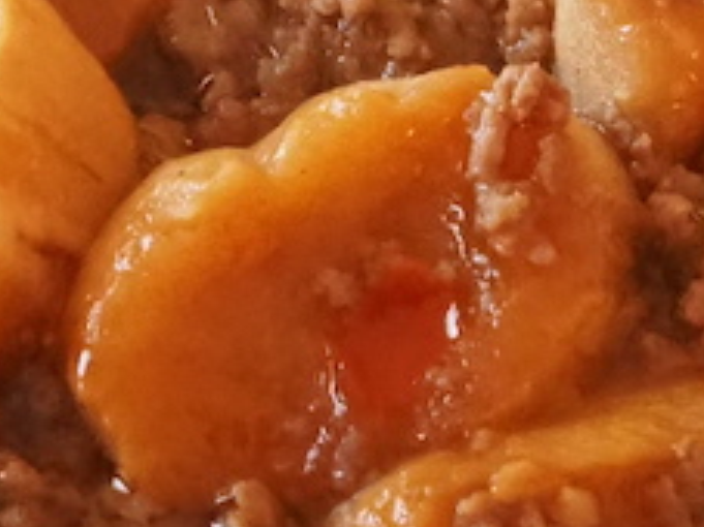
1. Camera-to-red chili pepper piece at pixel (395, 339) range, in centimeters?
34.5cm
